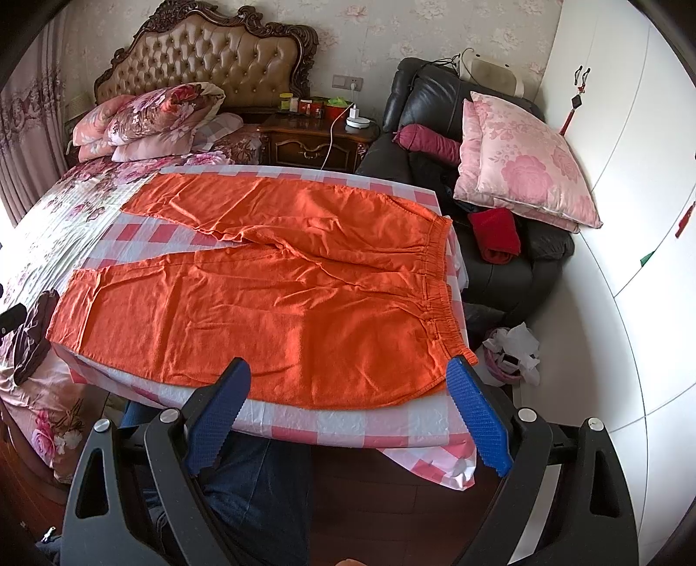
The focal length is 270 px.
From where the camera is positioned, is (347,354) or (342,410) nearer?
(342,410)

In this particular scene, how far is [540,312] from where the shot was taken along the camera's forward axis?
0.95 m

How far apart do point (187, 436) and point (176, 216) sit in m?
0.57

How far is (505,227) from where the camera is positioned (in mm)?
807

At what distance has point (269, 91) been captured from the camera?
122.6 cm

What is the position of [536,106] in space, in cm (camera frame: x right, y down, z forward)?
(100.0, -98.6, 92.3)

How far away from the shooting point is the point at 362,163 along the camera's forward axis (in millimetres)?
935

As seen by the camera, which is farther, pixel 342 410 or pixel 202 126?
pixel 202 126

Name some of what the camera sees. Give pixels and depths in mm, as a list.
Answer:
- black armchair [500,270]: 843 mm

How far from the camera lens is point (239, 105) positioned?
129.7cm

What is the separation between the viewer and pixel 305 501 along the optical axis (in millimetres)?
361

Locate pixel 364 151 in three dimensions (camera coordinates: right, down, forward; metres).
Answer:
(0.064, -0.656, 1.159)

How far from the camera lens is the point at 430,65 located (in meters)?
0.93

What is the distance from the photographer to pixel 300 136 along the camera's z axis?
1125 mm

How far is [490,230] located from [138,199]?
1.09m

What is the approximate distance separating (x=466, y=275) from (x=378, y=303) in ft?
1.91

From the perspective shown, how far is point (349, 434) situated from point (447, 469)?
0.638 ft

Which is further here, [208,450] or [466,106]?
[466,106]
